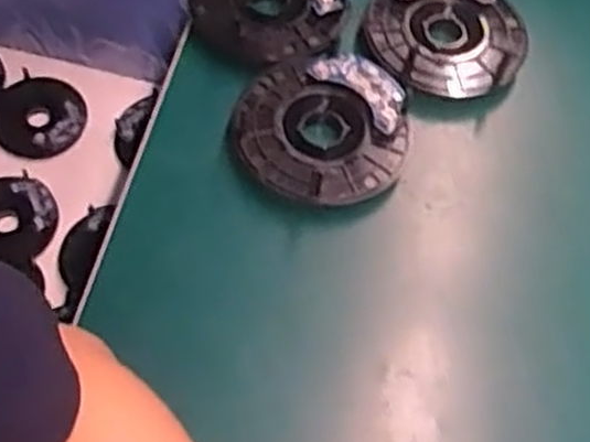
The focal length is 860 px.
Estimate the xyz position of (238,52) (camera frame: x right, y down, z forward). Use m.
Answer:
(-0.035, -0.105, 0.527)

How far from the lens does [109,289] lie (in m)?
0.448

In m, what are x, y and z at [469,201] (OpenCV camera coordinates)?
(0.103, -0.012, 0.504)

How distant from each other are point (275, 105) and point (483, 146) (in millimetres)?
133

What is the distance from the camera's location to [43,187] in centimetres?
90.0

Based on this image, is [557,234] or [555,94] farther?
[555,94]

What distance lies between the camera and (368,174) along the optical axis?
0.485 meters

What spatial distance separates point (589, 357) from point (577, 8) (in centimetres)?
26.3

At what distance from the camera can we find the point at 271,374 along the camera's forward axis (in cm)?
44.1

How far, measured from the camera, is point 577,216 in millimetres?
511

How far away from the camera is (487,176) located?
1.701 ft

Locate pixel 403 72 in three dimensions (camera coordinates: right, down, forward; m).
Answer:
(0.067, -0.092, 0.526)

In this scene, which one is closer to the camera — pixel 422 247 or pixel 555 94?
pixel 422 247

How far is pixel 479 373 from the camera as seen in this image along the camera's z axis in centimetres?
45.3

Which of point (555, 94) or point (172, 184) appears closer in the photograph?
point (172, 184)

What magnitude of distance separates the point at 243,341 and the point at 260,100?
147 millimetres

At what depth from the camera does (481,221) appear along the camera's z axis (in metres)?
0.499

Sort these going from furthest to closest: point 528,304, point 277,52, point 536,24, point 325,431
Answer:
point 536,24 → point 277,52 → point 528,304 → point 325,431

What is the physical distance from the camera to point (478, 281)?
0.480m

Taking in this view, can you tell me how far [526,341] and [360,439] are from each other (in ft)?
0.360

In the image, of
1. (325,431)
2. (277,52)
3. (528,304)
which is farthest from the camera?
(277,52)

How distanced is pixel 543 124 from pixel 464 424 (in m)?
0.211

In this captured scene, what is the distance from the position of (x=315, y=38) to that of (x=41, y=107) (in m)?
0.525
